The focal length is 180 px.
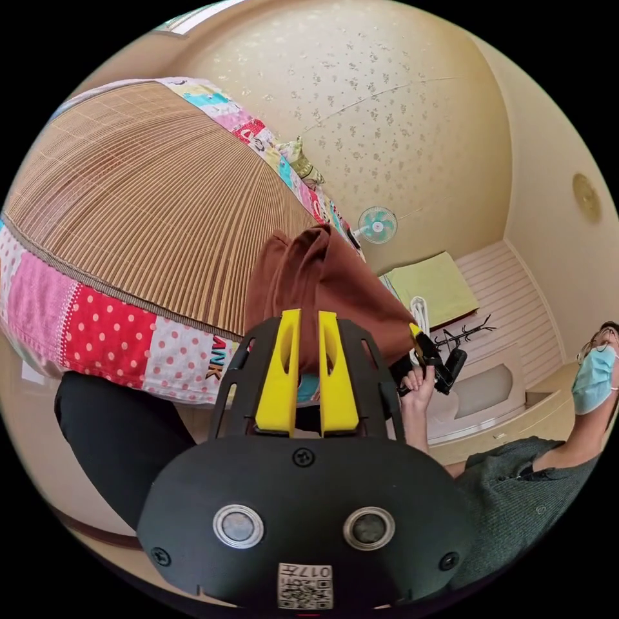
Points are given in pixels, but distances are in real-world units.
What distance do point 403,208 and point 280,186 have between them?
1.804 m

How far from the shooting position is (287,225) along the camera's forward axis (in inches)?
26.44

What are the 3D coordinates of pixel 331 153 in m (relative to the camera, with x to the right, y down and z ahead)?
(0.187, -1.542, 1.311)

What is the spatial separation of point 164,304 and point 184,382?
0.115 m

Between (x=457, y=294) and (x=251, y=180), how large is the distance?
294.3 centimetres

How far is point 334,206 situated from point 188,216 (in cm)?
189.9

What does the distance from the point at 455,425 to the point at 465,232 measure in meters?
2.912

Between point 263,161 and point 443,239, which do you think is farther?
point 443,239

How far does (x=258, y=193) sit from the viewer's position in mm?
559

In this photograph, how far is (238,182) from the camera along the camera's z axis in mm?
482

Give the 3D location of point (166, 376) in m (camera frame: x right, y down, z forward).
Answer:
(-0.200, 0.083, 0.196)

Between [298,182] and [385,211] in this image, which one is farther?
[385,211]

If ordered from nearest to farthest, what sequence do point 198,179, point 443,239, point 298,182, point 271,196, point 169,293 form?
point 169,293
point 198,179
point 271,196
point 298,182
point 443,239

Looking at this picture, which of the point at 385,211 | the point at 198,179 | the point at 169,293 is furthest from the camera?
the point at 385,211

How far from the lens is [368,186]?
162.5 cm

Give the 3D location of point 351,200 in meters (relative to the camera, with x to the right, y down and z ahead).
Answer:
(0.446, -1.294, 1.789)

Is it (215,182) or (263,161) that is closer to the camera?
(215,182)

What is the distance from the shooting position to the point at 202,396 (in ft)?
0.804

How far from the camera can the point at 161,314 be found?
0.201 m

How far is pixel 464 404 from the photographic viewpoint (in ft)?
6.137

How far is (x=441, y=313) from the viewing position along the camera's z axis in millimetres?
2285

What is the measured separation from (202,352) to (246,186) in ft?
1.885

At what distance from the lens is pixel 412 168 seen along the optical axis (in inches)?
54.87
